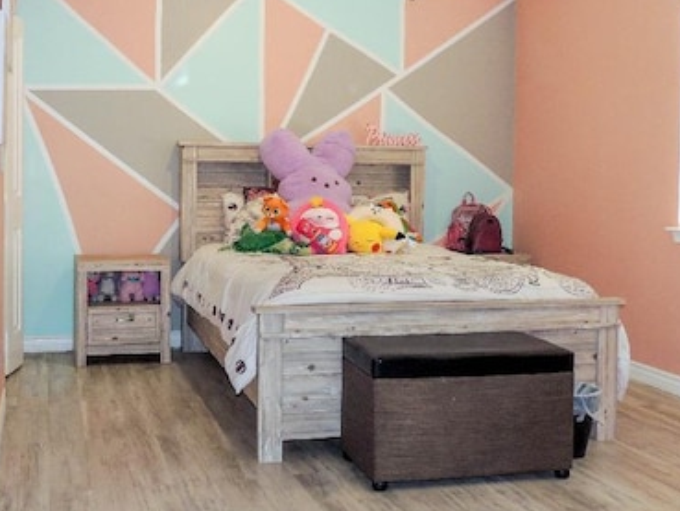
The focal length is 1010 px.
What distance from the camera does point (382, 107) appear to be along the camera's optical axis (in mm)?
6607

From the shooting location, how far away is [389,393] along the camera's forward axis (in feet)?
11.2

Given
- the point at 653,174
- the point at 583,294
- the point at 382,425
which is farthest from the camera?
the point at 653,174

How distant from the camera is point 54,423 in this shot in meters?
4.40

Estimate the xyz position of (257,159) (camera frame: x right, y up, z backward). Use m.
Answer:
(-0.51, 0.59, -6.24)

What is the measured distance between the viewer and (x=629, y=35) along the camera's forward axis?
5.51 m

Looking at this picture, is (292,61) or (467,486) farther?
(292,61)

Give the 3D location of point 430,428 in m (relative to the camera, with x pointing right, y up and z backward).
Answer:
(0.31, -0.59, -3.47)

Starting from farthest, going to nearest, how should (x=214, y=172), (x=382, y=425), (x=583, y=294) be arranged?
(x=214, y=172) > (x=583, y=294) > (x=382, y=425)

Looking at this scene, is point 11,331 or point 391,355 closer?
point 391,355

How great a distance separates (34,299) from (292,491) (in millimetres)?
3098

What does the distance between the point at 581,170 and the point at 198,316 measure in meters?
2.42

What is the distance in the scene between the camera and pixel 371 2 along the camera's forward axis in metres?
6.54

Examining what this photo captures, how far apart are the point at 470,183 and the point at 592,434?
9.52ft

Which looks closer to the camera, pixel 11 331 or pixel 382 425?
pixel 382 425

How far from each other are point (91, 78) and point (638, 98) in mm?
3159

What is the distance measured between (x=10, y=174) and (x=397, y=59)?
2.65 metres

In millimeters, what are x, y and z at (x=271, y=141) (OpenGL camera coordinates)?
(-412, 690, -6110)

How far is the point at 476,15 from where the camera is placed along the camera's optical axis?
6.76 metres

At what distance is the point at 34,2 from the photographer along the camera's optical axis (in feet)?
19.4

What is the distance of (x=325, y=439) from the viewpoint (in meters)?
4.16

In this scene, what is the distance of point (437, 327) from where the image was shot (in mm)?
3979

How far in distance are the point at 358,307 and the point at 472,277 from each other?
1.88 ft
